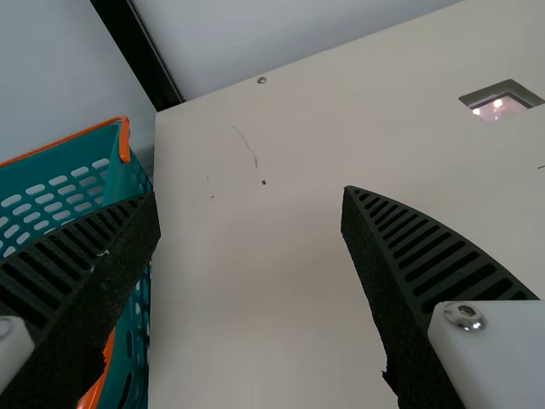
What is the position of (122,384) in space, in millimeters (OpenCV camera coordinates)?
(-100, 123, 218)

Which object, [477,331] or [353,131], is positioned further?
[353,131]

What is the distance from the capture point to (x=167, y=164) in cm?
41.9

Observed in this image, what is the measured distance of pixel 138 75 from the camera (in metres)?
0.475

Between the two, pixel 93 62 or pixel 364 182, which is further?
pixel 93 62

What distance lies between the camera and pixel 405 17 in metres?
0.536

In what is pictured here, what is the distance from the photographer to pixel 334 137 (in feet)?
1.218

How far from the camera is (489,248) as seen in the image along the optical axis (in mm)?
250

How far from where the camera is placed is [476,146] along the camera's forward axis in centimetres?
31.4

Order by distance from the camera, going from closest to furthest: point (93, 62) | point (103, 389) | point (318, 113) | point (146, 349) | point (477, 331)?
point (477, 331) < point (103, 389) < point (146, 349) < point (318, 113) < point (93, 62)

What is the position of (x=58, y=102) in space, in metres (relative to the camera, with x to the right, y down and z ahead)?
(-0.339, -0.152, 0.520)

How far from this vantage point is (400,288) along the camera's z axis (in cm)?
8.3

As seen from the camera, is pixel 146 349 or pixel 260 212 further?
pixel 260 212

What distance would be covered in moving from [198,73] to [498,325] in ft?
1.780

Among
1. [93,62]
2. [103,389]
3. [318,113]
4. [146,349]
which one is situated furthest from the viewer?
[93,62]

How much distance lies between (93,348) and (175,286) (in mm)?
221

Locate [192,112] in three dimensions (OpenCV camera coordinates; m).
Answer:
(-0.116, -0.125, 0.482)

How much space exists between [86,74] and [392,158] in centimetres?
46.2

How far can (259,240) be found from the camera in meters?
0.309

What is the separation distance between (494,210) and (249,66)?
0.415 meters

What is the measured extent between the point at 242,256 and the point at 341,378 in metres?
0.130

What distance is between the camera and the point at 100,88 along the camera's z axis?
0.519 meters

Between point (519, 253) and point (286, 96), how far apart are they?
317 mm
